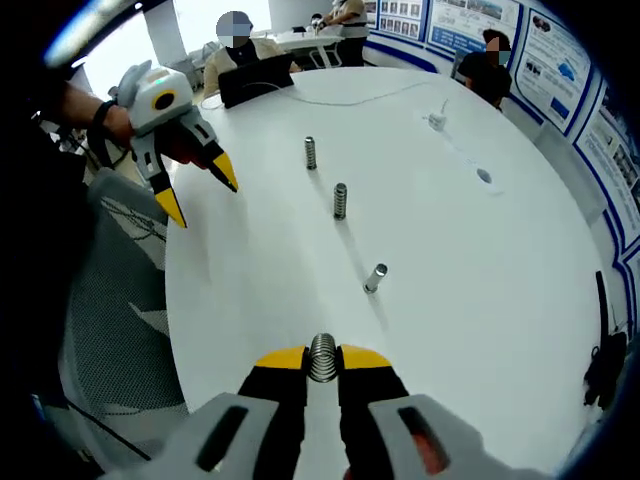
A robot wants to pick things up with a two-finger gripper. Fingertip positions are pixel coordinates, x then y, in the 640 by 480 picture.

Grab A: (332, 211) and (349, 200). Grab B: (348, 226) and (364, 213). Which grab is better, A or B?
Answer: A

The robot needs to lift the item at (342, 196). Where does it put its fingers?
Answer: [[323, 194], [357, 215]]

